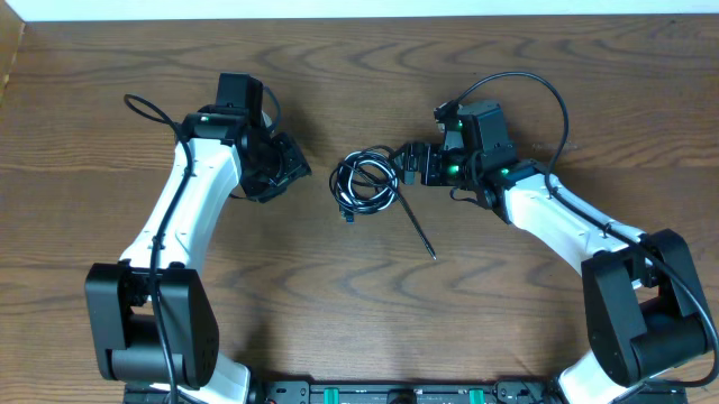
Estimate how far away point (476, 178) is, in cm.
69.5
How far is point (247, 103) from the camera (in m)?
0.671
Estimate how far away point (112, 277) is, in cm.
43.4
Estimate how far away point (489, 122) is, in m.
0.673
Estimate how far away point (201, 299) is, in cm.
45.8
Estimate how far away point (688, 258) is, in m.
0.457
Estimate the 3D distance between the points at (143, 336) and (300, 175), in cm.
35.8
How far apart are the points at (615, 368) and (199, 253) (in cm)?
40.8
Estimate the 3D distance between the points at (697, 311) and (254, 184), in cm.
56.6
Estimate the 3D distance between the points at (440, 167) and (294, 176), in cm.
22.4
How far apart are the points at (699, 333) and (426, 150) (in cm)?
43.2
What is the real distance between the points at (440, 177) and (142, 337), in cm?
49.5
